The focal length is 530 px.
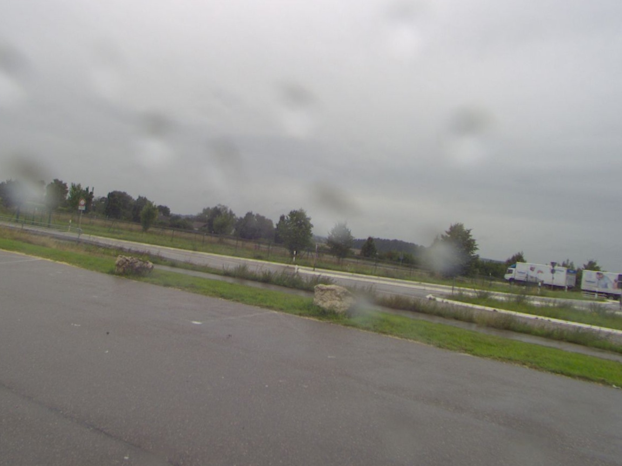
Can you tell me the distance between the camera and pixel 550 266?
80651mm

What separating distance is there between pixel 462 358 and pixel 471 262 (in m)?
46.9

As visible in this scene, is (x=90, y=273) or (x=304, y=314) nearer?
(x=304, y=314)

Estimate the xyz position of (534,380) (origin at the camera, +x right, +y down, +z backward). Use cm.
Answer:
(297, 192, -765)

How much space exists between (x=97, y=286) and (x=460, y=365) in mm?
7021

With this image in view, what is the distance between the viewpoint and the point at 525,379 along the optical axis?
7.60 m

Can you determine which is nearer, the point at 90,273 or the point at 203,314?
the point at 203,314

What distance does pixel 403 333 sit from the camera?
10030 mm

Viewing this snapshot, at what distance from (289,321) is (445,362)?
2777mm

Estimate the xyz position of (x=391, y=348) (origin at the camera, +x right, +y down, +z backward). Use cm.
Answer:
(121, 172, -845)

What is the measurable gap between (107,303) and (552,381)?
22.3 ft

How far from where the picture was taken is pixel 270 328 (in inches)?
341

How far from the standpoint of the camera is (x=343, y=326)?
9992 millimetres

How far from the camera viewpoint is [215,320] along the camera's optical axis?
28.4ft

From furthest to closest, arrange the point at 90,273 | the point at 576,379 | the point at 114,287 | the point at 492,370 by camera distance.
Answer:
the point at 90,273 > the point at 114,287 > the point at 576,379 > the point at 492,370

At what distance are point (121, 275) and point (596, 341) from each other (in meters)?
17.0

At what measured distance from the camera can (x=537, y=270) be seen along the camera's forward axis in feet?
269

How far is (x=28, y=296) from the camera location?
324 inches

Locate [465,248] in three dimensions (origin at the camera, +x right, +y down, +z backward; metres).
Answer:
(14.51, 1.42, -53.36)

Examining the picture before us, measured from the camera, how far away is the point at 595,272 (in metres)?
76.4

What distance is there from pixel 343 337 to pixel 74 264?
8852mm

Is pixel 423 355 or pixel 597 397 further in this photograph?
pixel 423 355

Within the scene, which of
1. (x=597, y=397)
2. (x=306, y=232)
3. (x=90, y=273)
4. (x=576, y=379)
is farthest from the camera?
(x=306, y=232)
